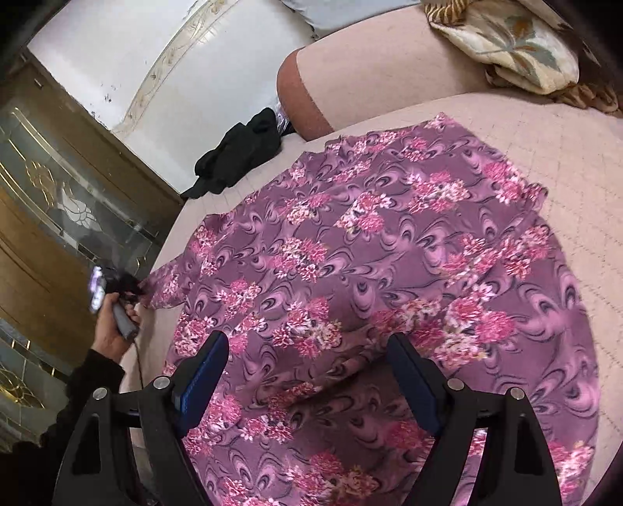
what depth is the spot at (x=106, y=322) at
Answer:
Along the camera's viewing axis, the spot at (x=106, y=322) is 290 millimetres out.
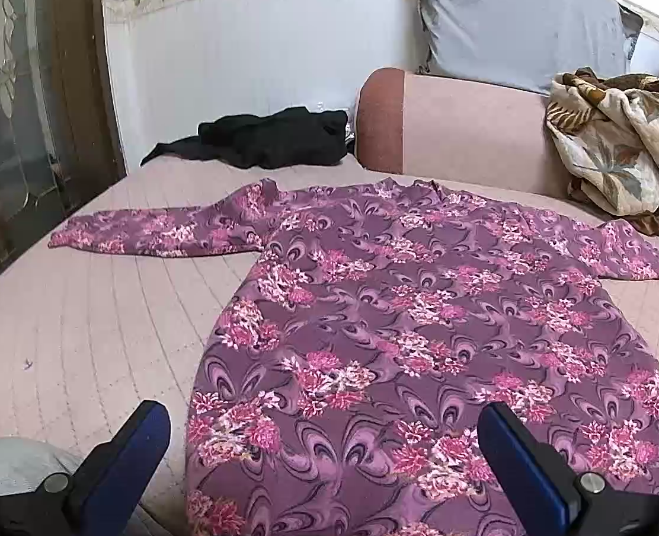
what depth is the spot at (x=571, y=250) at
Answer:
Along the camera's viewing axis, the spot at (x=571, y=250) is 428 millimetres out.
